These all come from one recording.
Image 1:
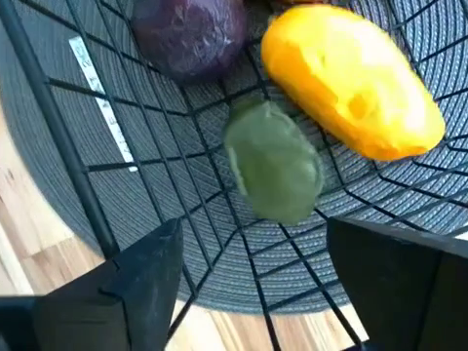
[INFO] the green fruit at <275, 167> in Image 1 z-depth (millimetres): 174
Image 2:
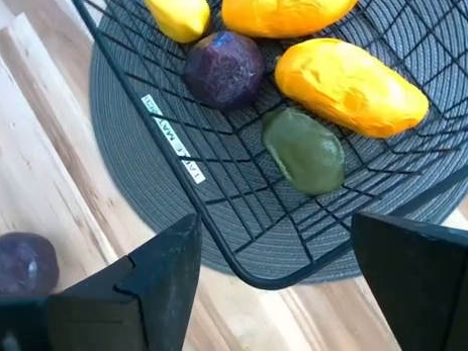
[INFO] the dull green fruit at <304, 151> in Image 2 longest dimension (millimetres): 76
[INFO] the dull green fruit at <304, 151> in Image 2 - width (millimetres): 47
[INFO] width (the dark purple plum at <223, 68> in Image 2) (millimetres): 62
